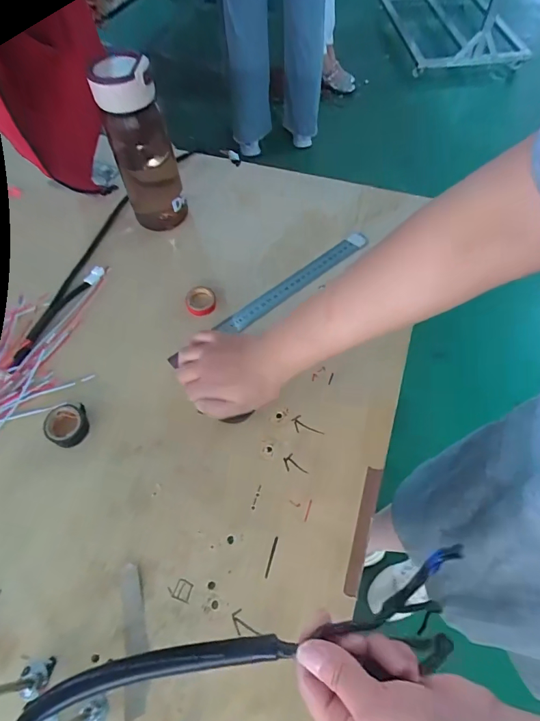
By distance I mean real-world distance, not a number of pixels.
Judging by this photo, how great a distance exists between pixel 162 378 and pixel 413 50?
8.607 feet

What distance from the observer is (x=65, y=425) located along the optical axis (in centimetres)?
43.6

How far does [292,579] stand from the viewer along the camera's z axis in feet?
1.218

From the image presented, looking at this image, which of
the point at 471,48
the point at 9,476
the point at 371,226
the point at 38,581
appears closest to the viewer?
the point at 38,581

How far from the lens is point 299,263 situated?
1.869 feet

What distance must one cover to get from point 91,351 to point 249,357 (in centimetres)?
22.3

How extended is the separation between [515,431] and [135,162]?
1.923ft

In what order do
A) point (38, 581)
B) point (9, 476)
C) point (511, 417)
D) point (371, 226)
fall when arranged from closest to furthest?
point (38, 581) < point (9, 476) < point (511, 417) < point (371, 226)

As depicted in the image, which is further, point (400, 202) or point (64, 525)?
point (400, 202)

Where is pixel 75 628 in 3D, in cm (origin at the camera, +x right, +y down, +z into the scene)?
(-17.0, 23.4, 35.5)

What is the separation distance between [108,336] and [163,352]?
7.6 cm

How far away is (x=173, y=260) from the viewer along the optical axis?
0.584 metres

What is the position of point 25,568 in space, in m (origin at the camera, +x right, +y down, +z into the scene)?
(-0.229, 0.195, 0.382)

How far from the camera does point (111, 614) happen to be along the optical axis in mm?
359

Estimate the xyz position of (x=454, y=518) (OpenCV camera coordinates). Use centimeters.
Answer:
(25.7, 22.1, 56.9)

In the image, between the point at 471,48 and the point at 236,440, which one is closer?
the point at 236,440

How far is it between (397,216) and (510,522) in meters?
0.431

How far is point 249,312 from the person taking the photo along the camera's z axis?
52.1 cm

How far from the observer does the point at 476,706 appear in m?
0.209

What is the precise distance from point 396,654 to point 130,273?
515mm

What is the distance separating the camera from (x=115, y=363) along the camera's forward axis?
1.626 feet

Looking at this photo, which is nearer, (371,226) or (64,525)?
(64,525)

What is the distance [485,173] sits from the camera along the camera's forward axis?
0.936ft
